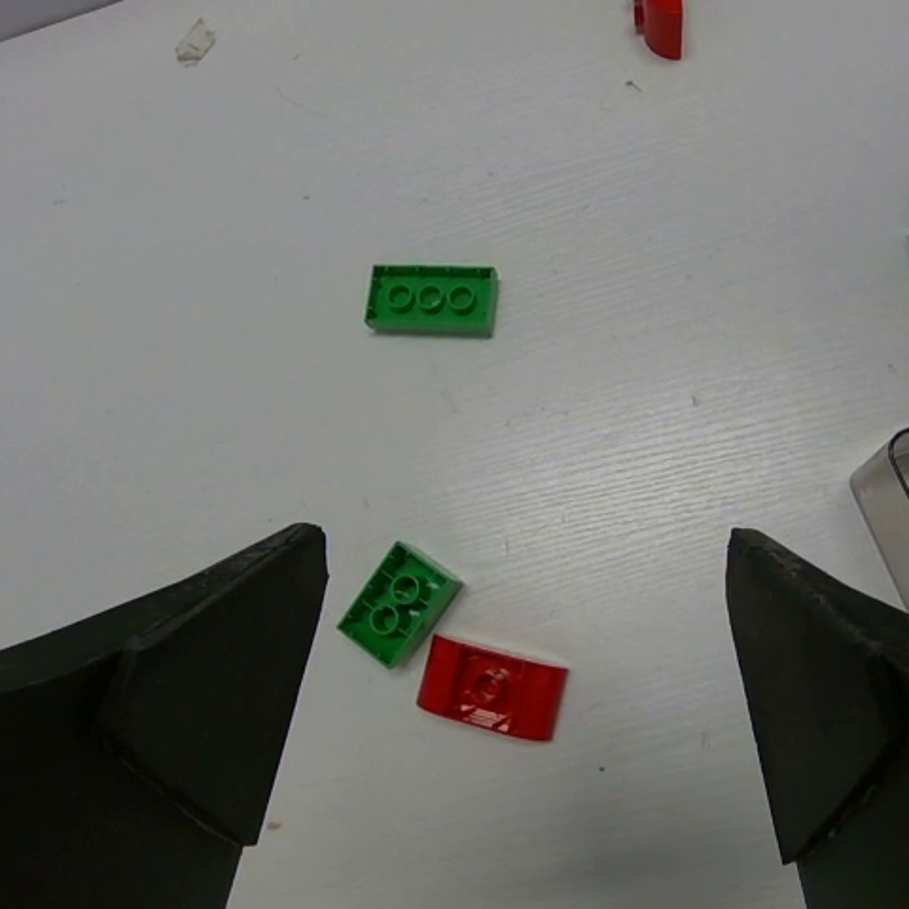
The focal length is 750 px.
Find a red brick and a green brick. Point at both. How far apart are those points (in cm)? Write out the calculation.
Red brick: at (495, 684), depth: about 32.4 cm
Green brick: at (398, 603), depth: about 33.5 cm
Offset in the image plane: about 5.5 cm
Depth offset = 33.5 - 32.4 = 1.1 cm
Straight-line distance = sqrt(offset in the image plane^2 + depth offset^2) = sqrt(5.5^2 + 1.1^2) = 5.6 cm
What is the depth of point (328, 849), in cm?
33.1
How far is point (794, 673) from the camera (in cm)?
10.7
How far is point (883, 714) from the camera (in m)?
0.078
